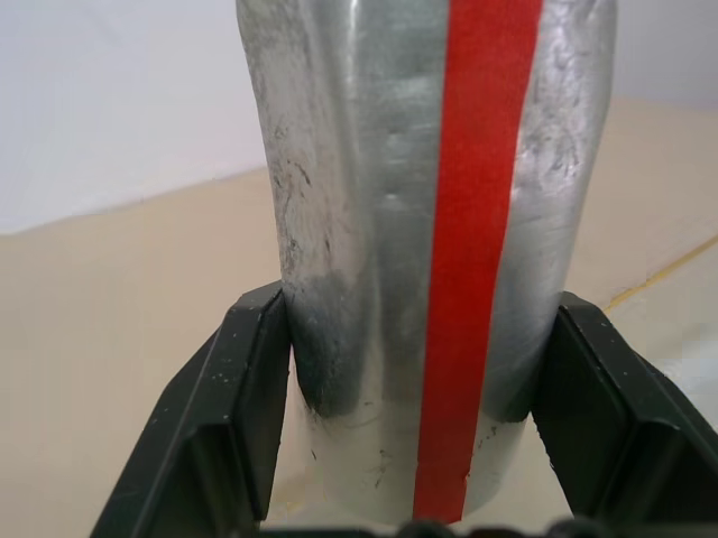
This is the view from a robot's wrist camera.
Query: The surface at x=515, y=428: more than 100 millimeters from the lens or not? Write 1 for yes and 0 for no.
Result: 0
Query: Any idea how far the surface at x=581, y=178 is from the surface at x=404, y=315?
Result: ~31 millimeters
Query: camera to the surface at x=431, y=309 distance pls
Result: ~62 millimeters
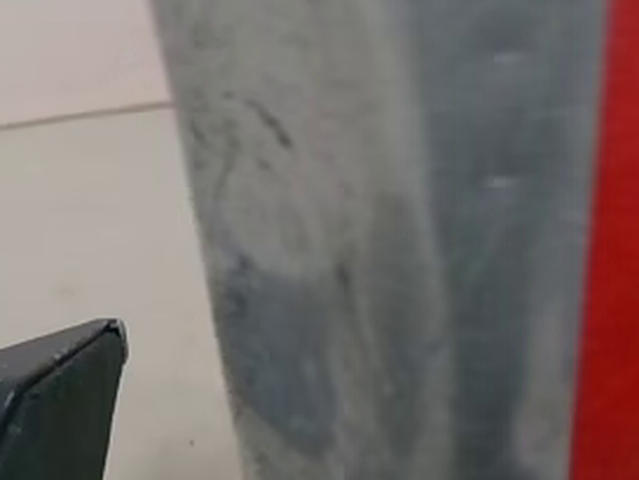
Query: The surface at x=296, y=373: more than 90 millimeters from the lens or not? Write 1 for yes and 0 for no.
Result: 0
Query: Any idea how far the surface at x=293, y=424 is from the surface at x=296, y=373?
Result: ~5 millimeters
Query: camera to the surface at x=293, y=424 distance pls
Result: ~67 millimeters
